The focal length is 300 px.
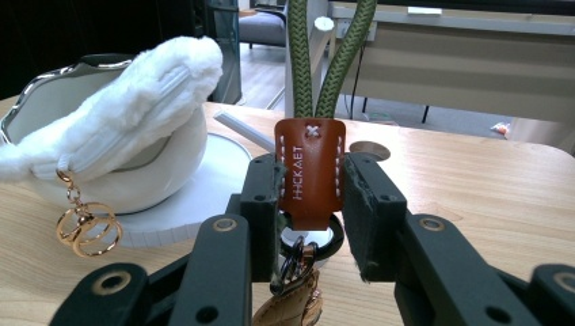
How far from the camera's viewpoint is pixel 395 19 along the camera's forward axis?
4.004 feet

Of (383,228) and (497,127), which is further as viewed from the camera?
(497,127)

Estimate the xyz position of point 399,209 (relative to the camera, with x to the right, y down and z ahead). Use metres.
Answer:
(0.028, 0.012, 0.074)

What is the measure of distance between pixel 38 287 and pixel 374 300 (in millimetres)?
221

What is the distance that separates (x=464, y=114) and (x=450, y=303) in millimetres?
2428

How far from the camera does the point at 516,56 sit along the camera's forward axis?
125.5cm

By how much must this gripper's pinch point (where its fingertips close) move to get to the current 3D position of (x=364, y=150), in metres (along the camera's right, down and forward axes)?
(0.086, -0.022, 0.250)

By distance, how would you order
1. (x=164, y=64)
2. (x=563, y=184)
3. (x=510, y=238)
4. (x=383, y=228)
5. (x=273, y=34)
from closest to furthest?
(x=383, y=228) → (x=164, y=64) → (x=510, y=238) → (x=563, y=184) → (x=273, y=34)

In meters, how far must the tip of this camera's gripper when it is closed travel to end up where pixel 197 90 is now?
0.100

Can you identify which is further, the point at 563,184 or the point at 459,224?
the point at 563,184

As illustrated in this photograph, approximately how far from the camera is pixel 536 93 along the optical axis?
1.320 meters

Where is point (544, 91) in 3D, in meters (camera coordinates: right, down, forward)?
(1.152, -0.317, 1.308)

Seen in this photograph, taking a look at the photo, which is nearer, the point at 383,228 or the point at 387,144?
the point at 383,228

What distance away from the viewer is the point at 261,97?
7.578 feet

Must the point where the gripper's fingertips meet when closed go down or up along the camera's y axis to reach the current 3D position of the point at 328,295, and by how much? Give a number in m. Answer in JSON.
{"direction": "down", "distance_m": 0.081}

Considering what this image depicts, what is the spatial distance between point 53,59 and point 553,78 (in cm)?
200.5

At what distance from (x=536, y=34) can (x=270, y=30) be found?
6.575 ft

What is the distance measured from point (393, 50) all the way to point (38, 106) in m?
1.357

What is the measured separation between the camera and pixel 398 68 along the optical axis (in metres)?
1.353

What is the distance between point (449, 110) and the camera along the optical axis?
2.151 meters

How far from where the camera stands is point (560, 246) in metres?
0.240

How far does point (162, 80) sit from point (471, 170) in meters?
0.330

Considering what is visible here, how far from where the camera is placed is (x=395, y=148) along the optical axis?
367 millimetres

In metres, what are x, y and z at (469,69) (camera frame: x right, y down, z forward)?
(0.821, -0.416, 1.314)

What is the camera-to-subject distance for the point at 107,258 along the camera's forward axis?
21.3cm

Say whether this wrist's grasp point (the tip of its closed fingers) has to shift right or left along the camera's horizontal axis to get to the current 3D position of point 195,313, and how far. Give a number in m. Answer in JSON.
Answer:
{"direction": "left", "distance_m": 0.024}

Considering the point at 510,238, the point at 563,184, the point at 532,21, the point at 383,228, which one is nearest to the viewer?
the point at 383,228
